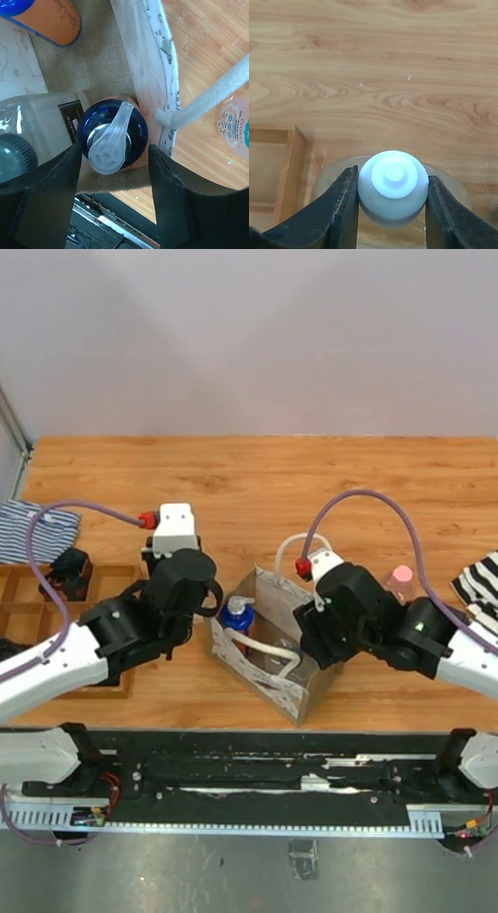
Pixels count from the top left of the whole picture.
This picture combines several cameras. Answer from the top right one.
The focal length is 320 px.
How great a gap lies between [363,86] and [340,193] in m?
0.32

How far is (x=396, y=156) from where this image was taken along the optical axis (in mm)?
129

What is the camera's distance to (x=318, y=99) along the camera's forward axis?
418 millimetres

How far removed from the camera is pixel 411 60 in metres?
0.43

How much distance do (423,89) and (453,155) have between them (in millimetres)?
97

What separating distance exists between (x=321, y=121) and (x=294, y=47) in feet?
0.41

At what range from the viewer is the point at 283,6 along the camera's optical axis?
0.49m

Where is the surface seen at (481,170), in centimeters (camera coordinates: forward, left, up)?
(36.2, -12.7, -5.4)

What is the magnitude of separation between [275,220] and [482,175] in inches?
9.09

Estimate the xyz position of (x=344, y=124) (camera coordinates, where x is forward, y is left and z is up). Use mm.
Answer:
(400, 35, 0)

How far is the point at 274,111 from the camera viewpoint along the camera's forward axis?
1.361 ft

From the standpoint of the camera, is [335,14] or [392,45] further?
[335,14]

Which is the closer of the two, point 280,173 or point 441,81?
point 280,173

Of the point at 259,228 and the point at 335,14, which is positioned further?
the point at 335,14

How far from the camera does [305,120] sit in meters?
0.41

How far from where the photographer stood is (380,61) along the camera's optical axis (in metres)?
0.43

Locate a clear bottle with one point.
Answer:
(375, 240)

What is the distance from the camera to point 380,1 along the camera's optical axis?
1.570ft
